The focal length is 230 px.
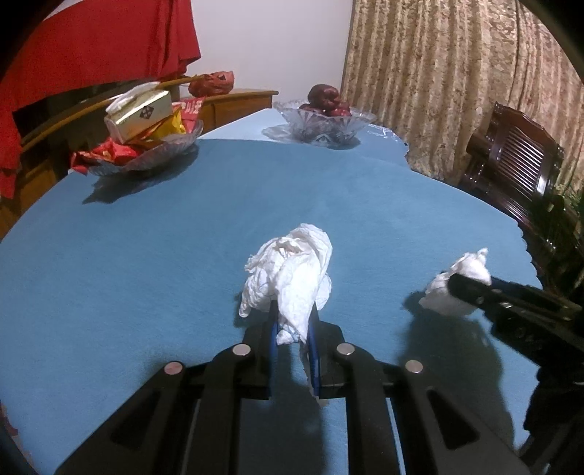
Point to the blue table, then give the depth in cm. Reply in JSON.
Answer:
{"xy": [146, 263], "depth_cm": 20.8}

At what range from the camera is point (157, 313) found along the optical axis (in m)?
0.168

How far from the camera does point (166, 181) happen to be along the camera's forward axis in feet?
1.115

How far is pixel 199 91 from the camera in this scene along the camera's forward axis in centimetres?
92.1

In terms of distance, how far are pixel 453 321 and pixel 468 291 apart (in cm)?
7.0

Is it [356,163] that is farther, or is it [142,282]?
[356,163]

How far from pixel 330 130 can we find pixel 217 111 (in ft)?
2.695

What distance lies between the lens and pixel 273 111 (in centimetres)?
85.1

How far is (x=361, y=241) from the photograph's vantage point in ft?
0.830

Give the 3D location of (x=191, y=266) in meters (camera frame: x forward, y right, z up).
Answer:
(0.211, -0.103, -0.018)

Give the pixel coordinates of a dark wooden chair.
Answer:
(518, 172)

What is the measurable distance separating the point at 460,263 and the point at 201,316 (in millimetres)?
224

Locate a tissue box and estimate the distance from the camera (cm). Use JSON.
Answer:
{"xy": [139, 117], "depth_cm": 27.0}

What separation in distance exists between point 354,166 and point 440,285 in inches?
12.06

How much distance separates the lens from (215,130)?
58.3 centimetres

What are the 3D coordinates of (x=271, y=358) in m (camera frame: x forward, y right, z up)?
(0.076, -0.008, -0.041)

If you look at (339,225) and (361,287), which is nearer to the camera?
(361,287)

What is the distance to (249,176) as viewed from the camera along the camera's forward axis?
351mm

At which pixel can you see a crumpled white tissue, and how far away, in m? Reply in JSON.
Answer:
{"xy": [292, 270], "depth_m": 0.109}

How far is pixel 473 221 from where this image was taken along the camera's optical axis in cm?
30.7

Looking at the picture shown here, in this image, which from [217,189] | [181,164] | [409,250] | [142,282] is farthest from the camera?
[181,164]
